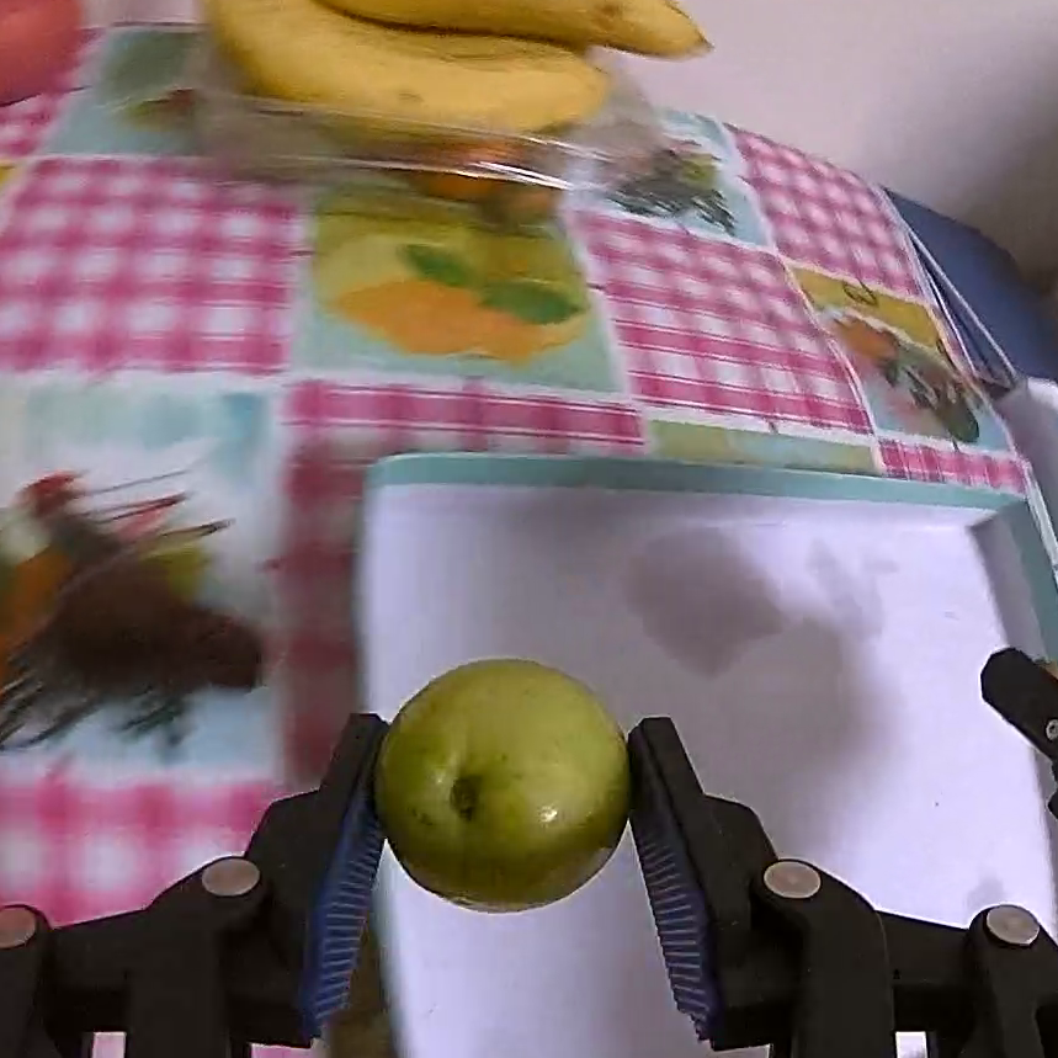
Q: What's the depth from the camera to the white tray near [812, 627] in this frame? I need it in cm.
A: I'd estimate 25.3 centimeters.
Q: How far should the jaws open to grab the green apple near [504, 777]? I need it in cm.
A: roughly 3.5 centimeters
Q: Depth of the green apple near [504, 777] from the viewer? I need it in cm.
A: I'd say 9.4 centimeters.
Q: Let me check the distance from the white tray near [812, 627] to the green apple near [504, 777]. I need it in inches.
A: My estimate is 7.6 inches.
